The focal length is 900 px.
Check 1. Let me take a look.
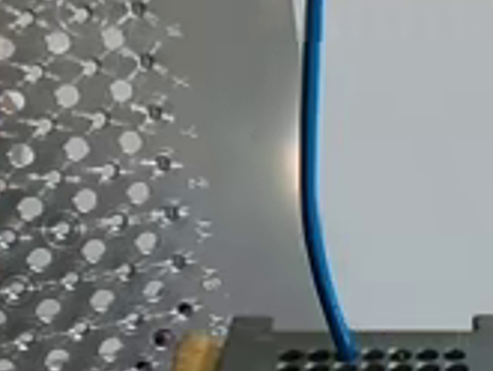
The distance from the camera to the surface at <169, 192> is 36.5 centimeters.
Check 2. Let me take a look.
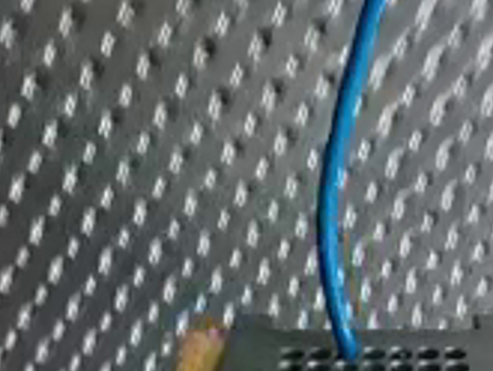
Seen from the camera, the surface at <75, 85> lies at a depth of 32.9 centimeters.
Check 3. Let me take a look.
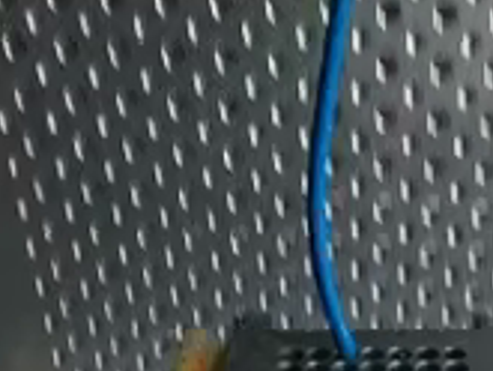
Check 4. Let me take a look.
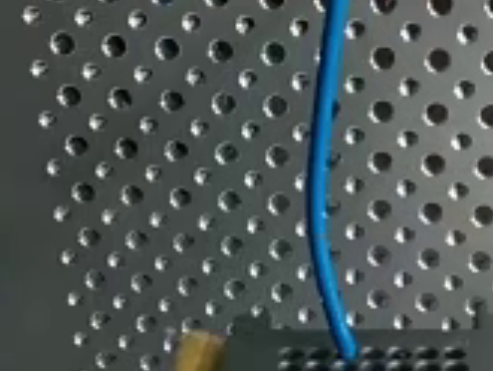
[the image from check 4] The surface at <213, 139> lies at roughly 34.9 centimeters from the camera.
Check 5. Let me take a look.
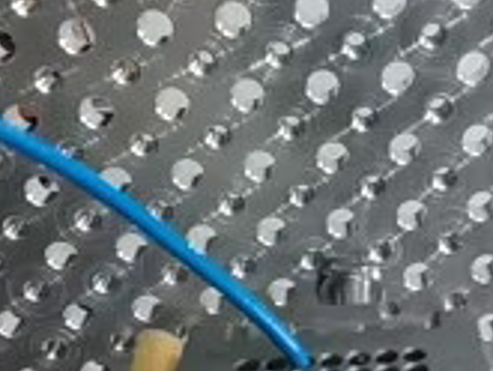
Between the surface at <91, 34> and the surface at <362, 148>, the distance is 7.5 centimeters.
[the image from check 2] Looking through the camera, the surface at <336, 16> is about 31.5 centimeters away.
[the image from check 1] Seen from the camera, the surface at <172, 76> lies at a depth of 36.3 centimeters.
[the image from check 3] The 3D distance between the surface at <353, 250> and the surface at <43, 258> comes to 13.5 centimeters.
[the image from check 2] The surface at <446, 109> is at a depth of 33.4 centimeters.
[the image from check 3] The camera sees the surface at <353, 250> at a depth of 37.0 centimeters.
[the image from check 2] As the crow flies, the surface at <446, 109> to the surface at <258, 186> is 7.8 centimeters.
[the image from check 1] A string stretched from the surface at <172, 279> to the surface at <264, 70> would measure 9.3 centimeters.
